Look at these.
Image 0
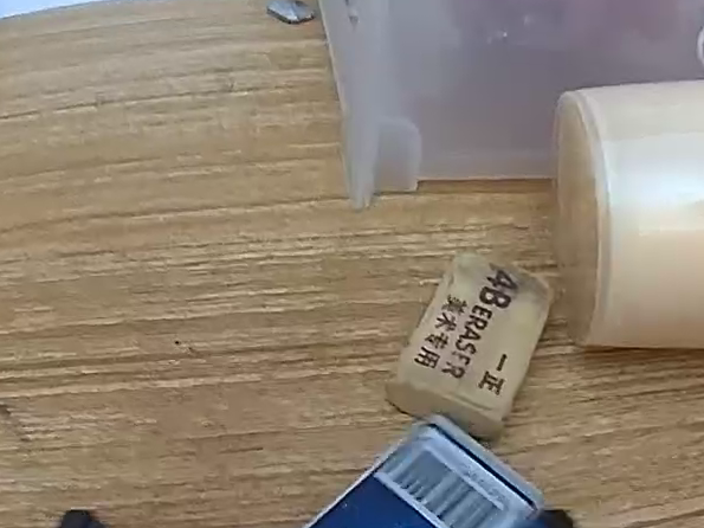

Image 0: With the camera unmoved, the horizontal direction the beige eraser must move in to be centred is left.
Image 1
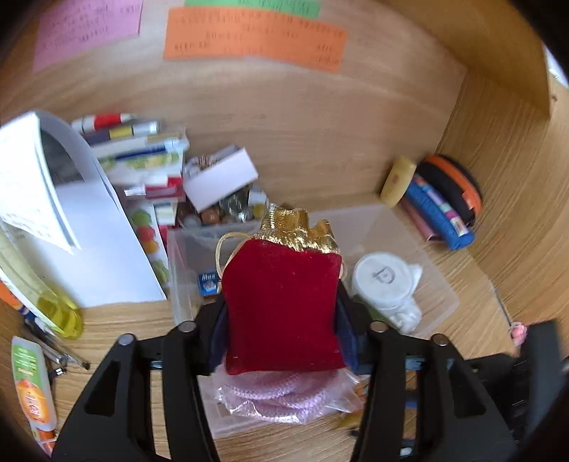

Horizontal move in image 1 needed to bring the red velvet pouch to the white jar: right.
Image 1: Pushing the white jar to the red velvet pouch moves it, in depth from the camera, closer
